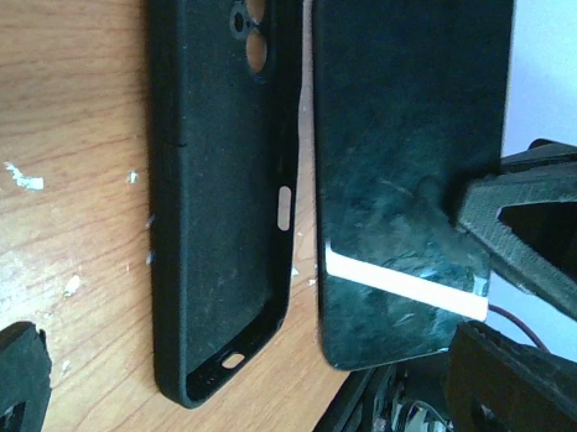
Distance the end effector must still advance to come level with the case at (x=221, y=187)?
(A) 0.15 m
(B) 0.08 m
(C) 0.04 m
(D) 0.29 m

(B)

Where does the case at (x=221, y=187) sit laterally compared with the fingertips? Roughly is fine.

0.01 m left

